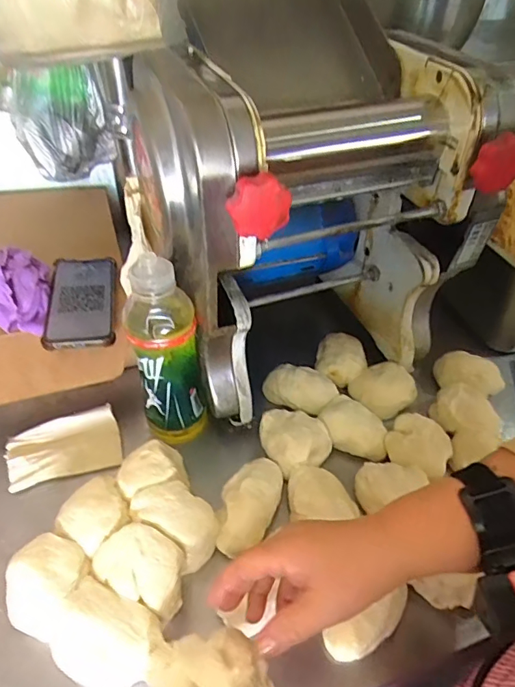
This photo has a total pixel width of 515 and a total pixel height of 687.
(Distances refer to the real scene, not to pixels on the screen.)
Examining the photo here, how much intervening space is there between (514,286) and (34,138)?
68.8 cm

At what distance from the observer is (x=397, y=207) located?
0.546 meters

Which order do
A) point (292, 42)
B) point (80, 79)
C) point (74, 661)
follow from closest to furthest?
point (74, 661), point (292, 42), point (80, 79)

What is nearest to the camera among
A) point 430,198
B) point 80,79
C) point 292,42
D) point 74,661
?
point 74,661

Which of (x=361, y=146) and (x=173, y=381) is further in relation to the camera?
(x=173, y=381)

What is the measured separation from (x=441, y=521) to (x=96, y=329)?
1.337 ft

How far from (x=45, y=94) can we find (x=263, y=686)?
68.5 centimetres

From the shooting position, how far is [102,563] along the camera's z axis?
1.344 feet

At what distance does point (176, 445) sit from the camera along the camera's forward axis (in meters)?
0.561

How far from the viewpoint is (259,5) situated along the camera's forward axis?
0.521 metres

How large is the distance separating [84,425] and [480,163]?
0.473m

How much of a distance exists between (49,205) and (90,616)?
595mm

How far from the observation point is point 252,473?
48.9 cm

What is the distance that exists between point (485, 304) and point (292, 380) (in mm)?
353

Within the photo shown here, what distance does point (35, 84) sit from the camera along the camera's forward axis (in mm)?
613

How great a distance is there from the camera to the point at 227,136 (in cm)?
33.0

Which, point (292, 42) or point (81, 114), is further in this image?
point (81, 114)

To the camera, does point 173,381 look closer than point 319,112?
No

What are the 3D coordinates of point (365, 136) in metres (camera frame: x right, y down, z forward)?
(0.092, -0.177, 0.408)

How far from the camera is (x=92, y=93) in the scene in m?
0.617

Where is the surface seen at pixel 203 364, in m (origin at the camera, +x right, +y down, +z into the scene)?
(-0.058, 0.023, 0.516)

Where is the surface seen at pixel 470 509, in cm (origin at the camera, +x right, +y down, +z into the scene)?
(13.9, 10.9, 31.2)

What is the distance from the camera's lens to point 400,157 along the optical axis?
1.417ft
